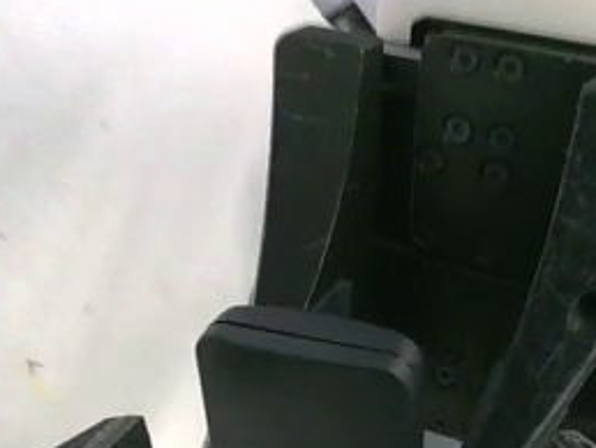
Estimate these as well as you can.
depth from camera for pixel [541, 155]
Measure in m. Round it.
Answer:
0.19 m.
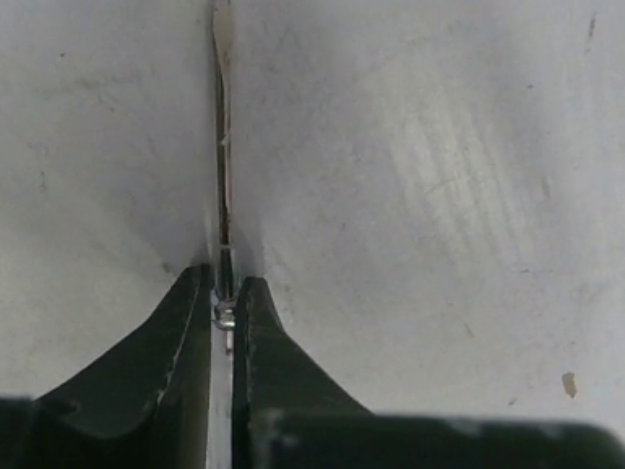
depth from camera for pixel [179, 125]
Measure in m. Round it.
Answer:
0.12 m.
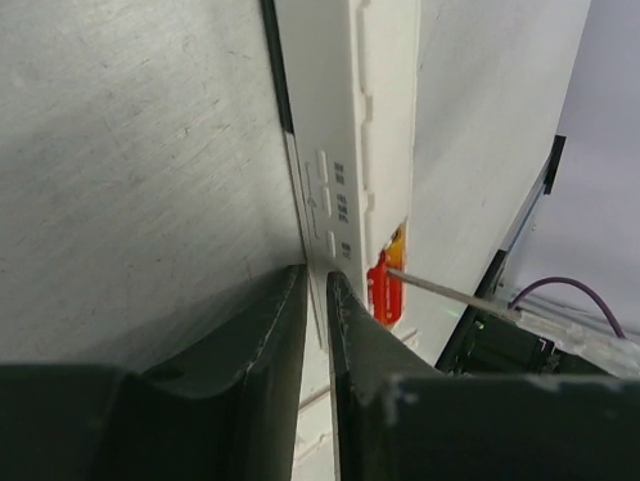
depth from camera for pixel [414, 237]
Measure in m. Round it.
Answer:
0.25 m.
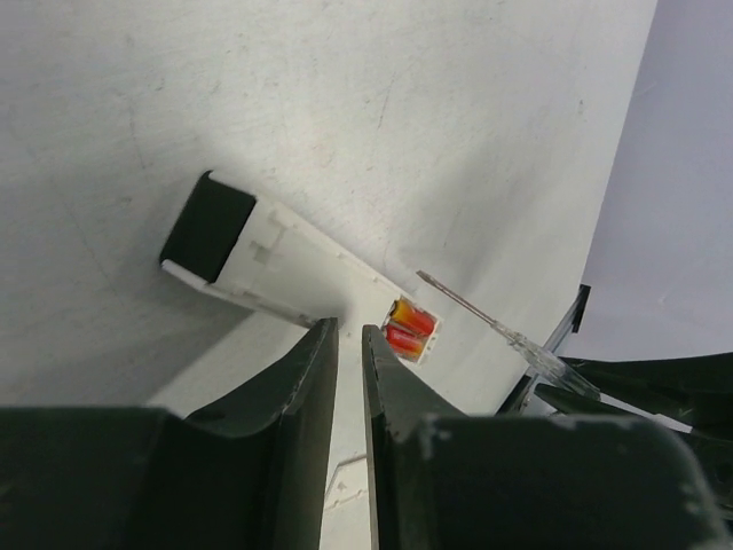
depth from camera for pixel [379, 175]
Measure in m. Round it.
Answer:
0.18 m.
